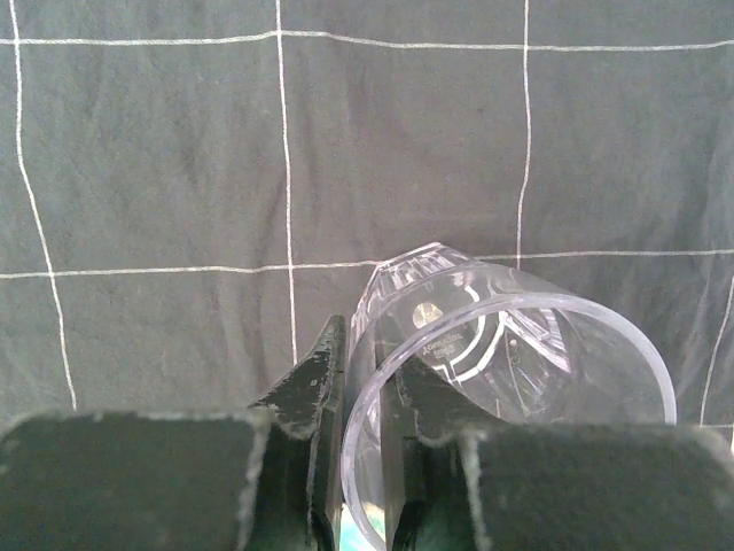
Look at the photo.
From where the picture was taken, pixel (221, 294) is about 18.5 cm away.
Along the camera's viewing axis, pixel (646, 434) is 3.3 cm out.
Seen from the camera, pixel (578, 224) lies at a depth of 19.2 cm.
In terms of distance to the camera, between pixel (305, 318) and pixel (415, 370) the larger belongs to pixel (305, 318).
